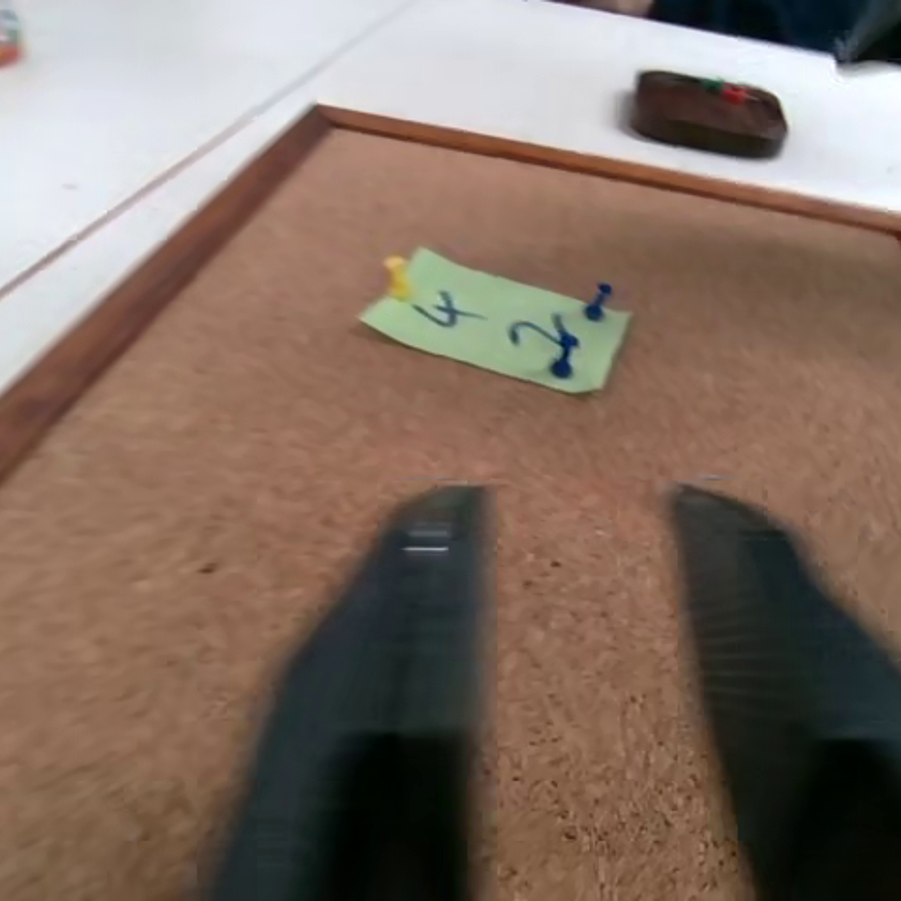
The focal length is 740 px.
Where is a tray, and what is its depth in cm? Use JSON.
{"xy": [712, 113], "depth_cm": 41.7}
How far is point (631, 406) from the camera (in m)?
0.22
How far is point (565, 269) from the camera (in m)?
0.27
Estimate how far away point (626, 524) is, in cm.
18.4
